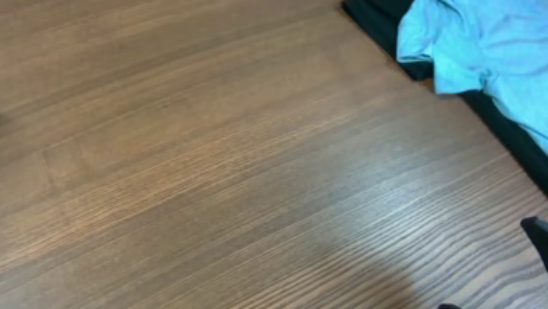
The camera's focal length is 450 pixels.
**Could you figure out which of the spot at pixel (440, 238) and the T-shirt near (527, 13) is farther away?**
The T-shirt near (527, 13)

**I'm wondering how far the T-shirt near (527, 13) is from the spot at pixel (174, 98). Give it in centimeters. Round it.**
Around 53 cm

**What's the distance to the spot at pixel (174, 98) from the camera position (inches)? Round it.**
Around 20 in

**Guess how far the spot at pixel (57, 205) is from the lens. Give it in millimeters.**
Around 423 mm

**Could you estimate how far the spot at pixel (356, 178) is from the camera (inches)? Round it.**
Around 21 in

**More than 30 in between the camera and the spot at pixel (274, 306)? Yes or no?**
No

